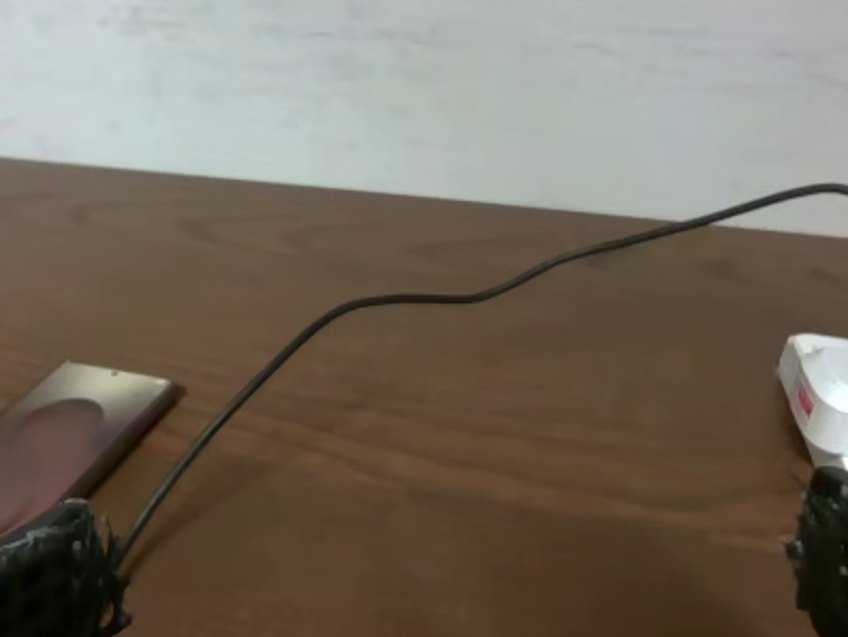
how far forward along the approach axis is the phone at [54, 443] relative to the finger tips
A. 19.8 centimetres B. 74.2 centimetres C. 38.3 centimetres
A
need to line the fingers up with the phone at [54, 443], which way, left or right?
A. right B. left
B
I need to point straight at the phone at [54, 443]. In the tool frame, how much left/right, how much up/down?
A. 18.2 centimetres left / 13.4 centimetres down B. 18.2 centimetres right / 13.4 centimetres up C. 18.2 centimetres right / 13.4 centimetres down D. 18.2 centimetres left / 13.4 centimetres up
A
